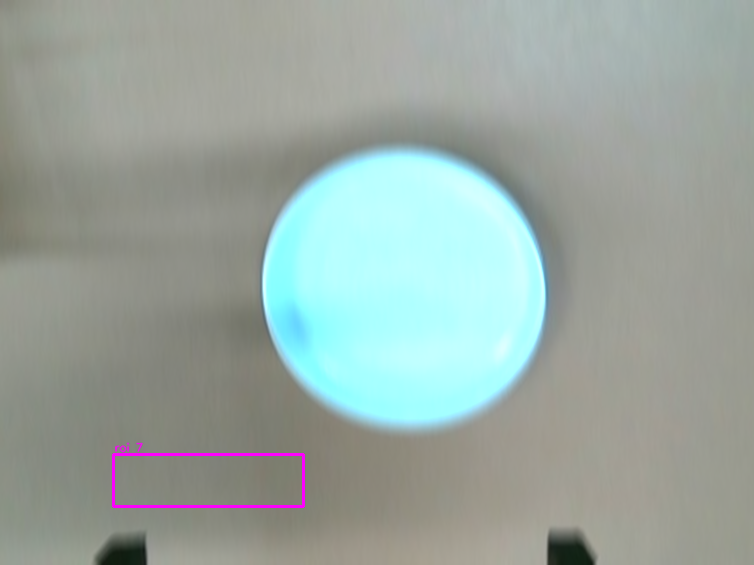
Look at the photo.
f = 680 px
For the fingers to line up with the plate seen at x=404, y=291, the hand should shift 2 cm to the right.
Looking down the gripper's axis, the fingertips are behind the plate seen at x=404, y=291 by 30 cm.
